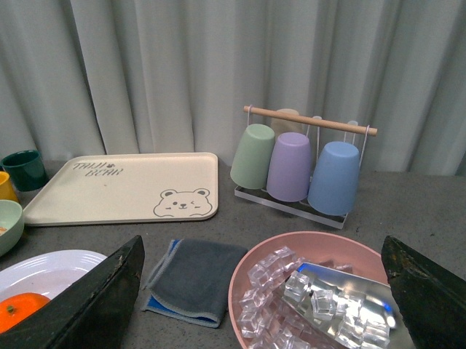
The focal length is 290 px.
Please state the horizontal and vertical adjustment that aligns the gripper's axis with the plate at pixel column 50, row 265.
Left by 0.28 m, then down by 0.25 m.
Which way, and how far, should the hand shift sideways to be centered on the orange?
Left by 0.25 m.
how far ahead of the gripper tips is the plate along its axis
About 0.23 m.
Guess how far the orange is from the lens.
About 0.33 m.
